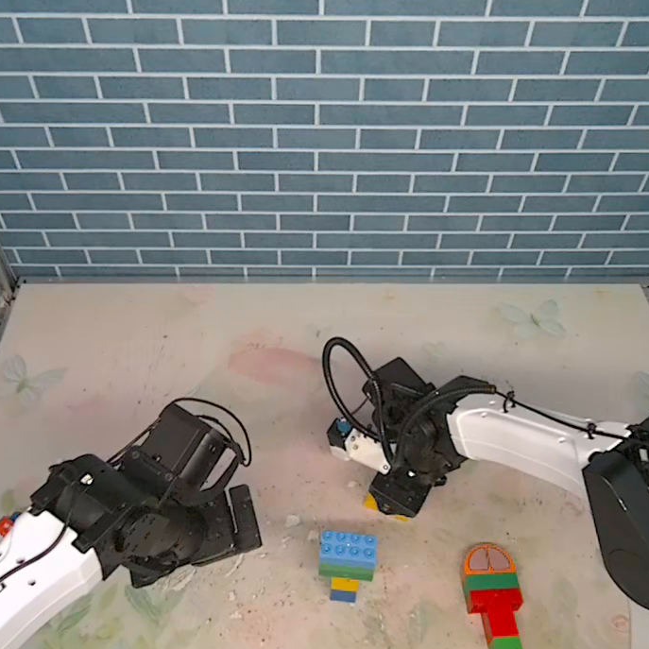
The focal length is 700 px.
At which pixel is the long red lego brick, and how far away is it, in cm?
(483, 600), 86.0 cm
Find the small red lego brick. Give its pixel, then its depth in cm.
(504, 620), 84.5 cm
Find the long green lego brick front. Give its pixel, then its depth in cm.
(473, 584), 89.4 cm
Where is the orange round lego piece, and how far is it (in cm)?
(482, 558), 88.6 cm
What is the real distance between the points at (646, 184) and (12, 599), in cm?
108.2
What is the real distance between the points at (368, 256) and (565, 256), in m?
0.35
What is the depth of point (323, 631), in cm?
85.8
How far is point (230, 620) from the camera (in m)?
0.87
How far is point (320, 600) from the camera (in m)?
0.88
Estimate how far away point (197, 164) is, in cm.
108.4
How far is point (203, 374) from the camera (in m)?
1.10
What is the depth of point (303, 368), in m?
1.12
